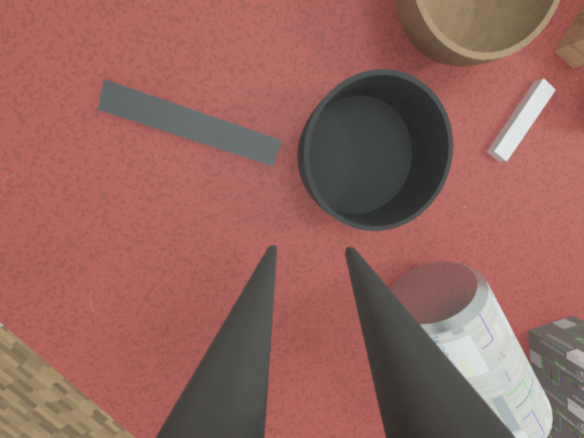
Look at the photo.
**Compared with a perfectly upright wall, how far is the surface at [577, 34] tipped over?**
0°

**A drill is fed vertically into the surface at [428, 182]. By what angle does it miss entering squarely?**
89°

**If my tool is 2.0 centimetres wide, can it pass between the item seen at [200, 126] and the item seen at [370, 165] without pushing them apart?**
no

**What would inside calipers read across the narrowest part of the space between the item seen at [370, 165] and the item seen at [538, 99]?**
6.1 centimetres

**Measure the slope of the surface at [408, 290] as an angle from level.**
90°

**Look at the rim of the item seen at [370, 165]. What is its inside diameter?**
8.3 centimetres

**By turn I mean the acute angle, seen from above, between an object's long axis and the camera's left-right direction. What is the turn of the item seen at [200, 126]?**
18°

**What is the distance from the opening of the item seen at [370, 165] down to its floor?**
3.4 centimetres

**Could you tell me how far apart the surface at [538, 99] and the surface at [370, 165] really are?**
13.4 centimetres

